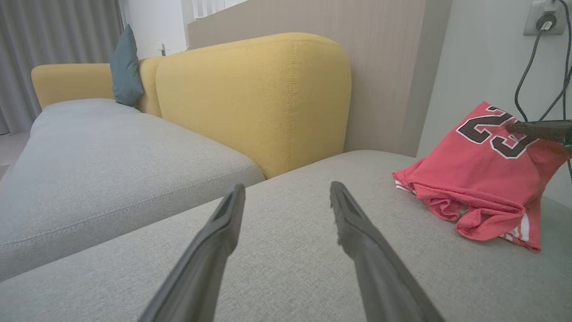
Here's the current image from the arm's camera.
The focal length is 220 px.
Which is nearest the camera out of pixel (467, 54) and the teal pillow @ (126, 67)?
pixel (467, 54)

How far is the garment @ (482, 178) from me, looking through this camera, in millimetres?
304

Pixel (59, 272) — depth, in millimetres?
217

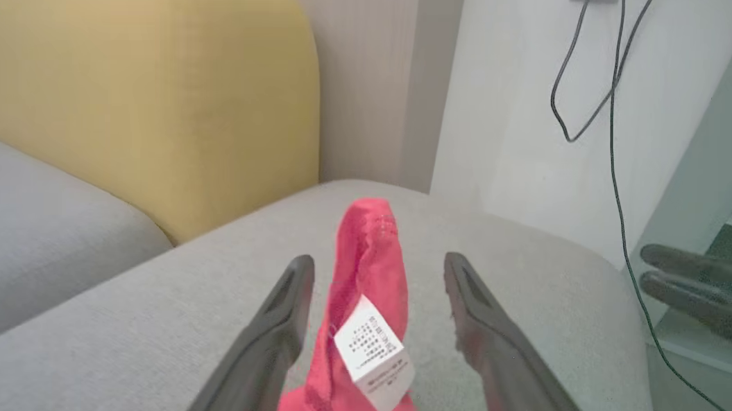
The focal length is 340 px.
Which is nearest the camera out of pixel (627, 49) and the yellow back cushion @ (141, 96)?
yellow back cushion @ (141, 96)

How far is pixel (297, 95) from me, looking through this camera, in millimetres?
630

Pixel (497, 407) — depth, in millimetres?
62

